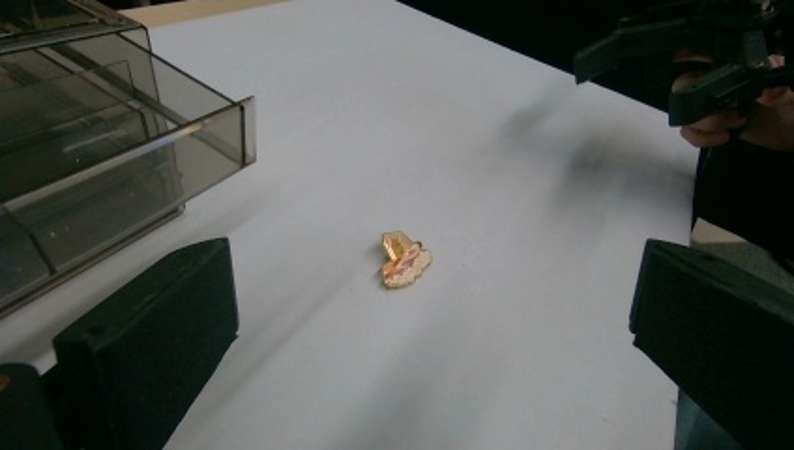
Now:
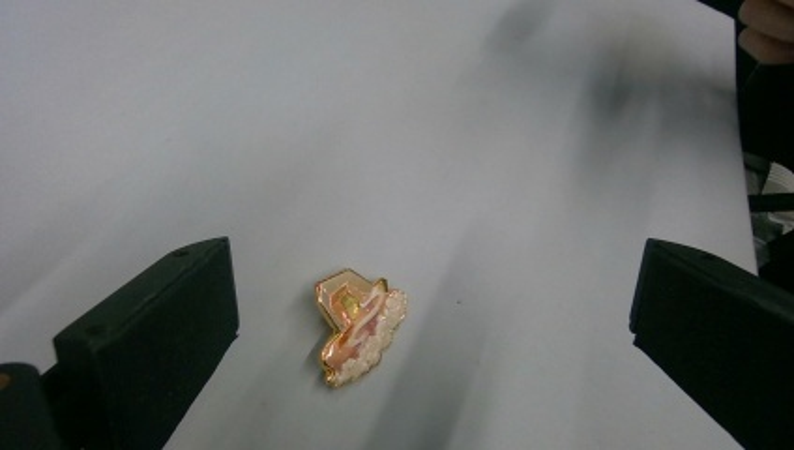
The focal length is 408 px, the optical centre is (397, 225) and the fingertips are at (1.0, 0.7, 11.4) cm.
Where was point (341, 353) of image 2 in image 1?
[393, 270]
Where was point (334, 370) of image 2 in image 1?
[388, 277]
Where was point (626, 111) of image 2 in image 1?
[597, 177]
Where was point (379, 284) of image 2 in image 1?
[417, 243]
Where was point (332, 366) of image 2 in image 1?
[387, 275]
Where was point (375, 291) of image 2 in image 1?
[414, 246]
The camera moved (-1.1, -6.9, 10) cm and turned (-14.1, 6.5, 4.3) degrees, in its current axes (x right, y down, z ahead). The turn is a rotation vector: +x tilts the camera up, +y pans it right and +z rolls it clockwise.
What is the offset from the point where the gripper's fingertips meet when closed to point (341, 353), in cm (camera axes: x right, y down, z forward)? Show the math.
Match in image 1: (393, 270)
Lens distortion: small
Corrected for the turn = (393, 270) rotated by (14.1, -6.5, -4.3) degrees = (346, 171)
Parallax in y = 171 − 353 = -182 px
Pixels from centre = 171 − 225 = -54 px
Depth = (focal length × move down − pixels from centre × move ahead) / parallax = (408 × (-6.9) − (-54) × 10) / (-182) = (-2815.2 − (-540)) / (-182) = -2275.2 / (-182) = 12.5 cm
Right of the camera = (x − centre x) × depth / focal length = (341 − 397) × 12.5 / 408 = -1.7 cm
Down from the camera = (y − centre y) × depth / focal length = (353 − 225) × 12.5 / 408 = 3.9 cm
Offset = (right, down, depth) − fingertips = (-1.7, 3.9, 12.5) − (1.0, 0.7, 11.4) = (-2.7, 3.2, 1.1) cm
Between the fingers? no
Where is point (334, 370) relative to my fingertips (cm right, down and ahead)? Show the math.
Match in image 1: (388, 277)
Lens distortion: small
Corrected for the turn = (388, 277) rotated by (14.1, -6.5, -4.3) degrees = (341, 178)
Parallax in y = 178 − 370 = -192 px
Pixels from centre = 178 − 225 = -47 px
Depth = (focal length × move down − pixels from centre × move ahead) / parallax = (408 × (-6.9) − (-47) × 10) / (-192) = (-2815.2 − (-470)) / (-192) = -2345.2 / (-192) = 12.2 cm
Right of the camera = (x − centre x) × depth / focal length = (334 − 397) × 12.2 / 408 = -1.9 cm
Down from the camera = (y − centre y) × depth / focal length = (370 − 225) × 12.2 / 408 = 4.3 cm
Offset = (right, down, depth) − fingertips = (-1.9, 4.3, 12.2) − (1.0, 0.7, 11.4) = (-2.9, 3.6, 0.8) cm
Between the fingers? no
